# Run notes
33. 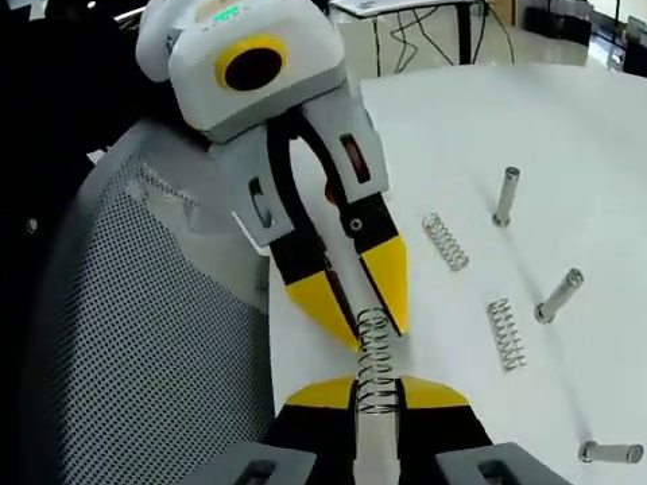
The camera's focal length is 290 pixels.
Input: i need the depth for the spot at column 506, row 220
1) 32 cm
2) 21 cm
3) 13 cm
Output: 2
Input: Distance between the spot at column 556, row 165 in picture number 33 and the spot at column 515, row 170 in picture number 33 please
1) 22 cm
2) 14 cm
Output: 2
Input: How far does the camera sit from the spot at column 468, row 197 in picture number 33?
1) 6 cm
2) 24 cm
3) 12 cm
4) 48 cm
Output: 2
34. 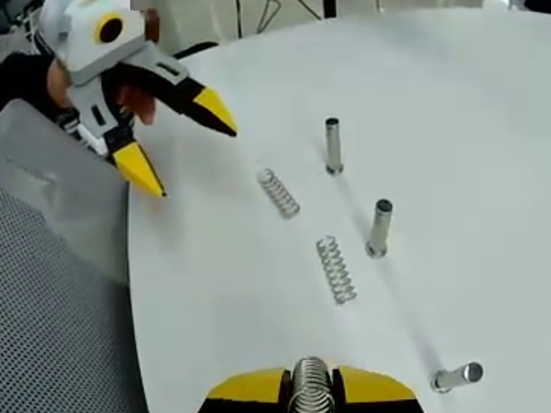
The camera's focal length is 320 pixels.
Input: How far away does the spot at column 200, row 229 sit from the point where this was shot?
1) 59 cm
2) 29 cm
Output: 2
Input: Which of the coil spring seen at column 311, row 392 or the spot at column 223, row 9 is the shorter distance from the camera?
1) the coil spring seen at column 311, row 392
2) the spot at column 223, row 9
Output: 1
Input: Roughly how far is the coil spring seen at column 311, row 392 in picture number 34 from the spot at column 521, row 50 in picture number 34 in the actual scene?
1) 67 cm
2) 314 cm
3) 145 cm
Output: 1
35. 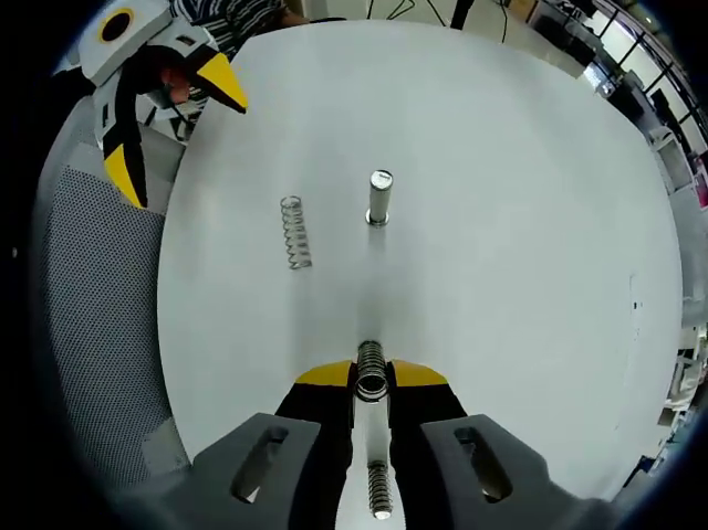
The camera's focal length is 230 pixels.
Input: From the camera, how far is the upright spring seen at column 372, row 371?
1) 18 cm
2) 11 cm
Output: 2
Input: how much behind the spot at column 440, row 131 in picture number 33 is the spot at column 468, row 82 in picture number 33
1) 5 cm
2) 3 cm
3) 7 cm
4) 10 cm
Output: 3
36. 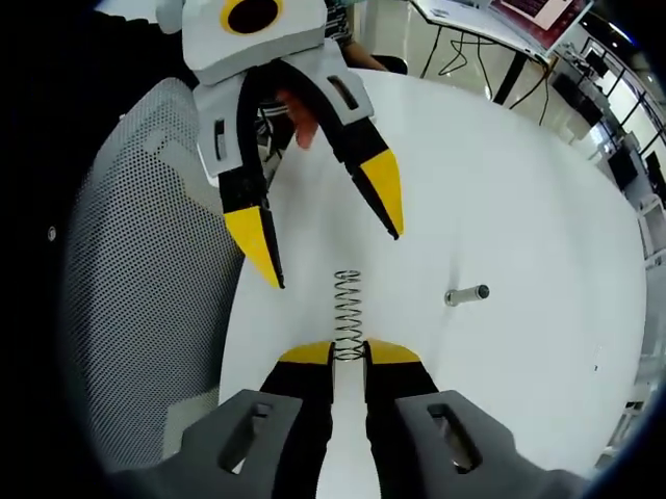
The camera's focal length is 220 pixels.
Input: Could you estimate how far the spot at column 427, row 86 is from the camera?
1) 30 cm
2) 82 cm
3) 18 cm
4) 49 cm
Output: 1
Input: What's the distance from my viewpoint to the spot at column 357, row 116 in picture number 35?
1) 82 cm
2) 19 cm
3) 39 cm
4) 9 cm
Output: 2
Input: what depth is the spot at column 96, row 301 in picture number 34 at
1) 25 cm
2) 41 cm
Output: 1
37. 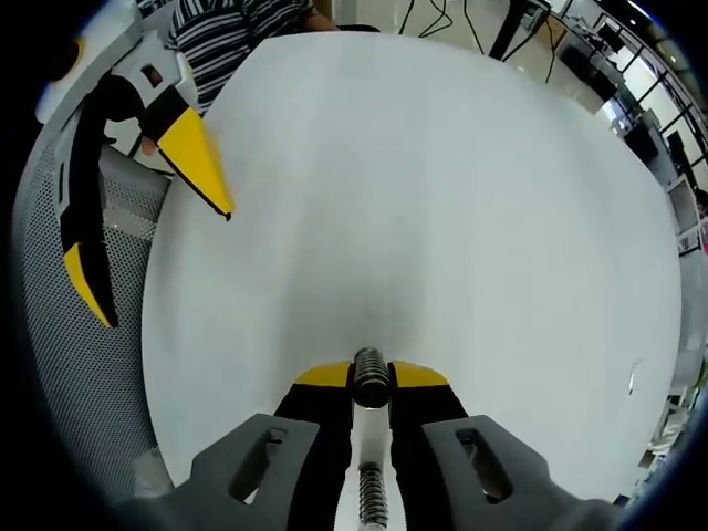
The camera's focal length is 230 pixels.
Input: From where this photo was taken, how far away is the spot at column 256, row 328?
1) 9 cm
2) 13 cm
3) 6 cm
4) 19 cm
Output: 2
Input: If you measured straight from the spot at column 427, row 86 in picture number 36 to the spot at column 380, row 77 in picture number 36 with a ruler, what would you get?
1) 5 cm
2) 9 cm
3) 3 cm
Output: 2
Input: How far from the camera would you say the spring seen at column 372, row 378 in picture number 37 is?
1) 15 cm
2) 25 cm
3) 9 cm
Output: 3
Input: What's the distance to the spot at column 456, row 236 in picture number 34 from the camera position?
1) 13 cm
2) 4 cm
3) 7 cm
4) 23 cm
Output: 4
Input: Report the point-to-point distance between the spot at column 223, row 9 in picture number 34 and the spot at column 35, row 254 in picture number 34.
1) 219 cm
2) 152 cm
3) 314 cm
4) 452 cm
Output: 3
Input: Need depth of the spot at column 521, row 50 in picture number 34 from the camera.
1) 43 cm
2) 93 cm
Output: 1
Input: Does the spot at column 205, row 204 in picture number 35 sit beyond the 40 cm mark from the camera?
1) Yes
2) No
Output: 2
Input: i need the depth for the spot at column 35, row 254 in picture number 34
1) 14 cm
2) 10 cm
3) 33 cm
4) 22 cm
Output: 4
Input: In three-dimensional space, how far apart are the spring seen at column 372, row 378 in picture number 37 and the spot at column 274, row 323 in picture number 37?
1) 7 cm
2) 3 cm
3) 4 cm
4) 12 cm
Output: 1
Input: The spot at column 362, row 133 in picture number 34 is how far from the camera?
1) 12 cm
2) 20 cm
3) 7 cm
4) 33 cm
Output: 4
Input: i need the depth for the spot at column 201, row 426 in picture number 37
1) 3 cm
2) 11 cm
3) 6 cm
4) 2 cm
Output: 2
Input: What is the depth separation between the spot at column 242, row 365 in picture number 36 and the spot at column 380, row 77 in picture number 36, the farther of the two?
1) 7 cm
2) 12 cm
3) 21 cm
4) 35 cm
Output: 2
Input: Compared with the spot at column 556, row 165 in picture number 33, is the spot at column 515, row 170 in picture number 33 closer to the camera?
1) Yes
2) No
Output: 1
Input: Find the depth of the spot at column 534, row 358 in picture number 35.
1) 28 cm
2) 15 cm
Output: 2
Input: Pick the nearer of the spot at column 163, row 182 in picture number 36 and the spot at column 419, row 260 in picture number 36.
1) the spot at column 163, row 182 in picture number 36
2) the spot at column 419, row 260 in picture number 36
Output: 1
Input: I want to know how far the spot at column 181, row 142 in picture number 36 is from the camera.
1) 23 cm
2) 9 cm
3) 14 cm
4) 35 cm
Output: 3
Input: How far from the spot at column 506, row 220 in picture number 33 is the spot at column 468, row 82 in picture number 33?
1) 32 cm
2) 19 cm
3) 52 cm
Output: 1
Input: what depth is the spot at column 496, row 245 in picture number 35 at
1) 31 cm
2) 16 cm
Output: 2
